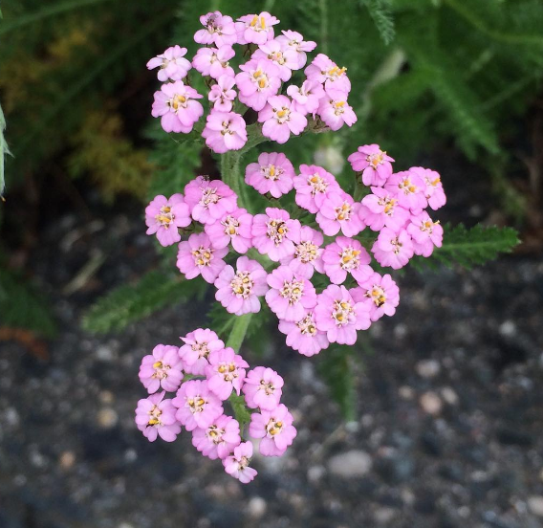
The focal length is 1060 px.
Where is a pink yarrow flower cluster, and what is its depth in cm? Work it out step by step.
Pixel: (270, 237)
Edge pixels: (243, 482), (296, 34)
Apparent span = sqrt((296 - 243)^2 + (482 - 34)^2) = 451 px
True span ≈ 5.8 cm
Distance = focal length * true span / apparent span = 1060 * 5.8 / 451 = 13.6 cm
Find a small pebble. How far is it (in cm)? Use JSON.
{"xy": [350, 464], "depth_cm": 22.6}
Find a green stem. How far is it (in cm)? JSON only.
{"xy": [239, 332], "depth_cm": 14.6}
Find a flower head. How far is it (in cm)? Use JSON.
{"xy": [241, 286], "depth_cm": 13.8}
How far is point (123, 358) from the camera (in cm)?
24.3
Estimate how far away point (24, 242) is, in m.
0.261
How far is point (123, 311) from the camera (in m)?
0.188
